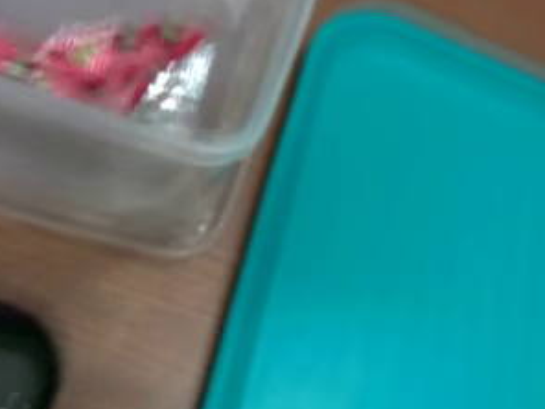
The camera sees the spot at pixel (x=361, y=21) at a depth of 0.346 m.
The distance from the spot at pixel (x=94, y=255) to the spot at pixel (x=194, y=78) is 0.089 m.
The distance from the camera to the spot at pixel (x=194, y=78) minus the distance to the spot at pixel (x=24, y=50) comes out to -0.052 m.
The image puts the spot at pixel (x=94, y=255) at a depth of 0.272 m.
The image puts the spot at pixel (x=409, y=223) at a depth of 0.313 m.
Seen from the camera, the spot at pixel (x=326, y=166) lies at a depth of 0.315 m.
